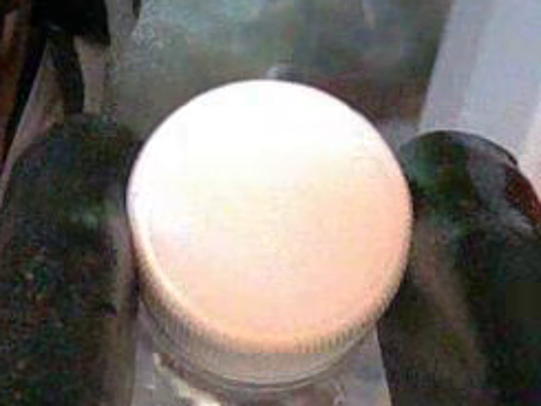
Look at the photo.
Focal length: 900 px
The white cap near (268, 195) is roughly 2.6 centimetres across.
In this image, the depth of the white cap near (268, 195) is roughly 8.5 centimetres.
